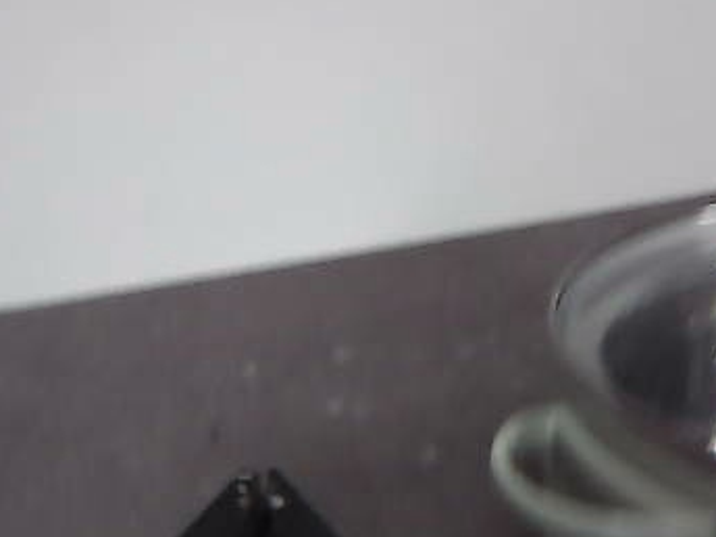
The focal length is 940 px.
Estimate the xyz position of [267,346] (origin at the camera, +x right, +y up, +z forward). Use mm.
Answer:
(-64, -55, 664)

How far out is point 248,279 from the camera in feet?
2.574

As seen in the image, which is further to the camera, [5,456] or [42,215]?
[42,215]

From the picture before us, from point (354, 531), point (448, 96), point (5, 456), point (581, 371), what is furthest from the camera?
point (448, 96)

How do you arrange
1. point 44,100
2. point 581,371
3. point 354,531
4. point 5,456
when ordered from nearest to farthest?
point 581,371 → point 354,531 → point 5,456 → point 44,100

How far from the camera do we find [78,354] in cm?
68.5

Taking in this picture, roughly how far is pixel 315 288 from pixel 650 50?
1.152ft

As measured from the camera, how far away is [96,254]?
789 millimetres

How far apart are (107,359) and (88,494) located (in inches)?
7.41

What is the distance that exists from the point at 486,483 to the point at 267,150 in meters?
0.407

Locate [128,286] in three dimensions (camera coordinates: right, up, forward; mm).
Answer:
(-200, -15, 806)

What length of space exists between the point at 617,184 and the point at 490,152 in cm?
12.3

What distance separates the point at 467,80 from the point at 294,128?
0.150 metres

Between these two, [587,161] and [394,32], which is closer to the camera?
[394,32]

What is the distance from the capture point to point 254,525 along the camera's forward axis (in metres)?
0.110

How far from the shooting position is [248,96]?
2.569 feet

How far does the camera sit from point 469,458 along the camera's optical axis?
50.2 cm

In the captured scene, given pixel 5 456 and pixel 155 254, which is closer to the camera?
pixel 5 456

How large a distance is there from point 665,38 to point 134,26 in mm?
441

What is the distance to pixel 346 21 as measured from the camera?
2.561 feet

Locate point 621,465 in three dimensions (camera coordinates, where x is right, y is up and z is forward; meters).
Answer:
(0.076, -0.057, 0.282)

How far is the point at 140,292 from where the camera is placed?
0.789 meters

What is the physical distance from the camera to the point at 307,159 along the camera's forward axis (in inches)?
31.89
